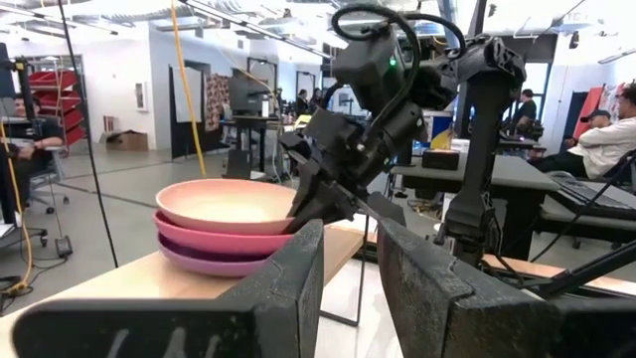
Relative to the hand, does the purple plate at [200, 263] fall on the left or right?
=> Pretty sure it's left.
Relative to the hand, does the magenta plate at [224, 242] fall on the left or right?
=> Pretty sure it's left.
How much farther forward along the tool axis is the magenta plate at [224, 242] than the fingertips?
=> 17.9 centimeters forward.
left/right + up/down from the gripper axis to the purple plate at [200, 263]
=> It's 12.9 centimeters left and 12.7 centimeters down.
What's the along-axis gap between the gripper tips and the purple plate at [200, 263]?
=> Close to 17.1 centimeters.
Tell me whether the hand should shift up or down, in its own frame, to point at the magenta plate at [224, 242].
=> Shift down.
